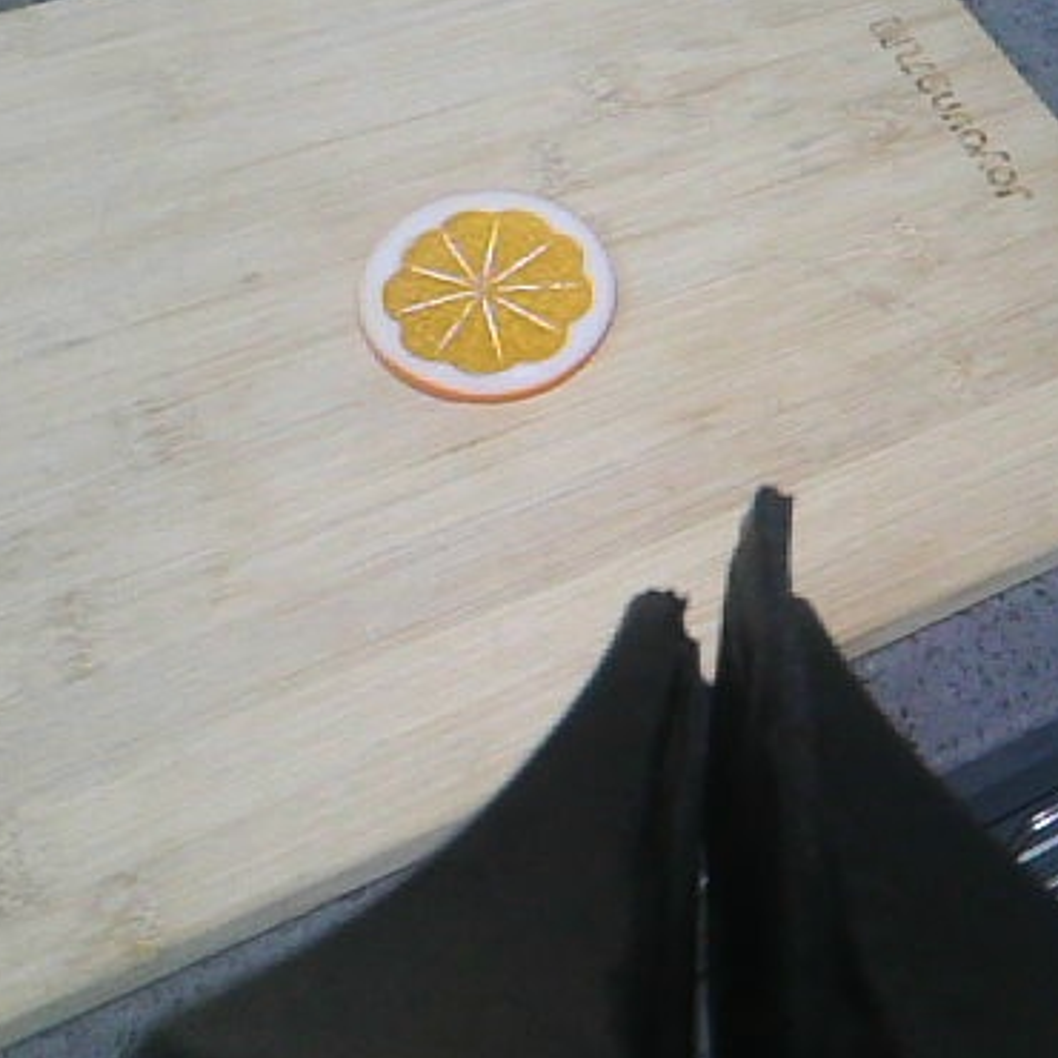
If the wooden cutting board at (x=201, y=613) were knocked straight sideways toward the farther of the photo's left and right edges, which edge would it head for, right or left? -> Right
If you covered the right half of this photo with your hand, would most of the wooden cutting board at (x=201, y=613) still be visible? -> Yes
